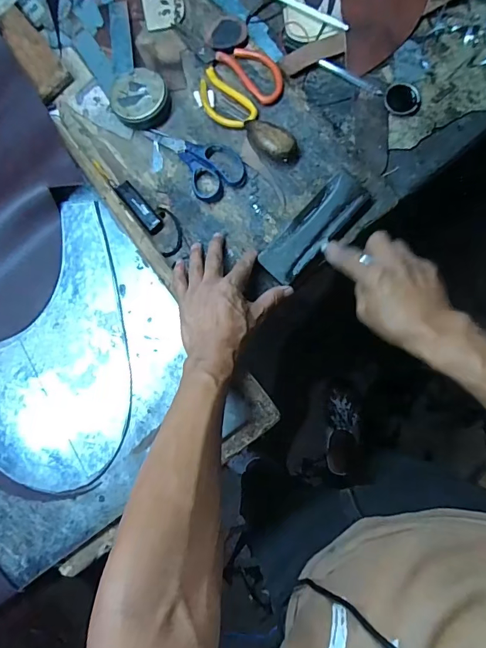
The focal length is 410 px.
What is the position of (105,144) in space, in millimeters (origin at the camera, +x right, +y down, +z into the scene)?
(-190, -249, 569)

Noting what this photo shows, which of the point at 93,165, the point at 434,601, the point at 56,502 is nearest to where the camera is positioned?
the point at 434,601

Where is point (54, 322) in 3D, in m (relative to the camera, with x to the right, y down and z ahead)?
(-0.237, -0.002, 0.516)

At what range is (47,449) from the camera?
49.2 centimetres

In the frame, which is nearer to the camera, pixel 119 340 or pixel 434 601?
pixel 434 601

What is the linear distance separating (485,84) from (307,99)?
21.8cm

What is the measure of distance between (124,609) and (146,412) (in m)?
0.262

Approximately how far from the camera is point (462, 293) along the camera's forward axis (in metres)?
1.205

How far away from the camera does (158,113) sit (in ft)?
1.804

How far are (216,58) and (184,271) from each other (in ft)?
0.964

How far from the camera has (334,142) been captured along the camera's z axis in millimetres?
514

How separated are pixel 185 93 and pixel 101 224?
212mm

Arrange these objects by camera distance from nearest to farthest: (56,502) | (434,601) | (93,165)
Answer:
(434,601) < (56,502) < (93,165)

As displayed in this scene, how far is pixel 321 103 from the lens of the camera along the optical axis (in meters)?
0.540

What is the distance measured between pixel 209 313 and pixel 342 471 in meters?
0.990

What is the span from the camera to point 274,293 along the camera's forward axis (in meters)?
0.479

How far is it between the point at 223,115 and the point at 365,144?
0.187 metres

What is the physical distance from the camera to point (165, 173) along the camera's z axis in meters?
0.544

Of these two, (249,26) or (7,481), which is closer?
(7,481)

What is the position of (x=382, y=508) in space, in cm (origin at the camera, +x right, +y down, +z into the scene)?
(17.1, 22.5, 50.1)

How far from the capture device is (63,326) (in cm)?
51.4

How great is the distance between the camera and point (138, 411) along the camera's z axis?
1.580 ft

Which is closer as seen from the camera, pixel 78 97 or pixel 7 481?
pixel 7 481
